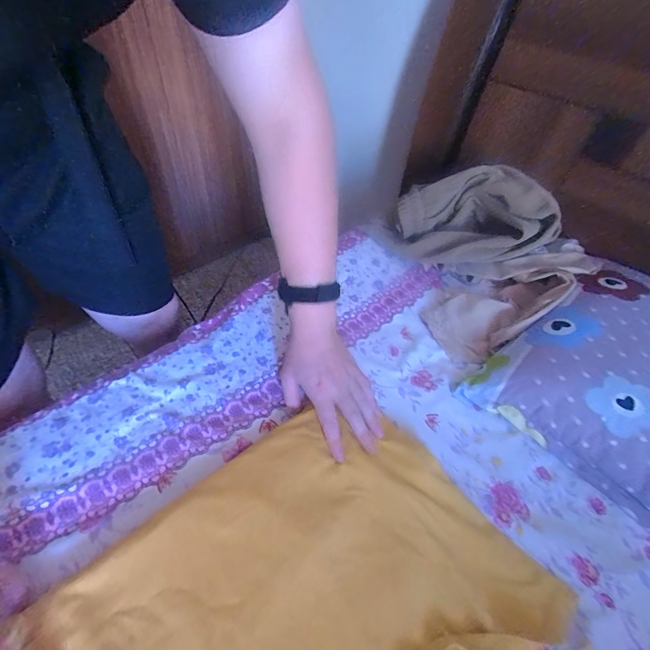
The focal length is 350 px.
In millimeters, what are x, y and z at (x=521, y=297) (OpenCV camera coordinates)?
(353, -50, 623)

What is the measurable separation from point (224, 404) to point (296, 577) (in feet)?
0.727

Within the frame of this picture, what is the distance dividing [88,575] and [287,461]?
0.201 m

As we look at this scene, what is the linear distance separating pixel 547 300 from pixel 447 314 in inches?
6.31

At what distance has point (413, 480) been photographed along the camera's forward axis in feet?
1.273

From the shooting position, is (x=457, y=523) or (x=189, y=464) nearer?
(x=457, y=523)

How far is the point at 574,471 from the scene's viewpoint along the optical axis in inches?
16.87

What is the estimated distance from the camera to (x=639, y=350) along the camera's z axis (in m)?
0.447

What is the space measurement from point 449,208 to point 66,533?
31.60 inches

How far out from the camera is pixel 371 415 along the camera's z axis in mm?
425

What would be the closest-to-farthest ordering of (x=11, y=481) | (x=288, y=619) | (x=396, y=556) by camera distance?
1. (x=288, y=619)
2. (x=396, y=556)
3. (x=11, y=481)

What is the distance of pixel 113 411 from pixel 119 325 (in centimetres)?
20.9

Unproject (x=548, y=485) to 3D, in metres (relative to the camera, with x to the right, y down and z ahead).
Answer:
(0.272, 0.196, 0.422)

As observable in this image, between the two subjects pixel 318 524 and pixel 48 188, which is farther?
pixel 48 188

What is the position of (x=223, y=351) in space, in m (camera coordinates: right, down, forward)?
(-0.156, 0.040, 0.531)

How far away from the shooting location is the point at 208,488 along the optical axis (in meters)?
0.362

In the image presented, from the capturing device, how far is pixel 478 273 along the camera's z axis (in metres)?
0.655

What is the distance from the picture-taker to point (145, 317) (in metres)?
0.634

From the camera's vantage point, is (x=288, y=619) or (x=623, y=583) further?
(x=623, y=583)

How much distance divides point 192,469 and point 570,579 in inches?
16.60

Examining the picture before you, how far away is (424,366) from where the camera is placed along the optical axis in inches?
21.14

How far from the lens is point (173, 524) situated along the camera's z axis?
0.339 metres

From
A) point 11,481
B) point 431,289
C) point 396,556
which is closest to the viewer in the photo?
point 396,556
